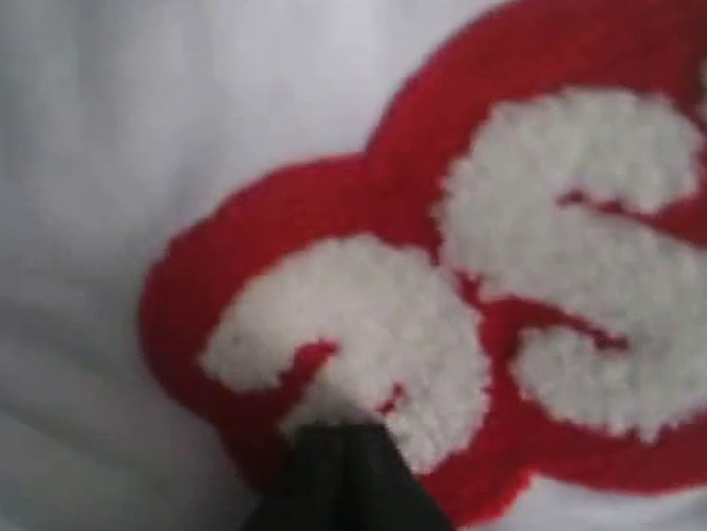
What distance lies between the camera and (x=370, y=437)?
0.361ft

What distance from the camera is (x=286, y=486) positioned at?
9.4 cm

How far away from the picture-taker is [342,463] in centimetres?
10.2

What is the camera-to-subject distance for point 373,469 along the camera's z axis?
0.323ft

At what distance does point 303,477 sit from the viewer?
3.80 inches

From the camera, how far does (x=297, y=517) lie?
87 millimetres

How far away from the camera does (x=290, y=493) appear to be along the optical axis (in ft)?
0.304
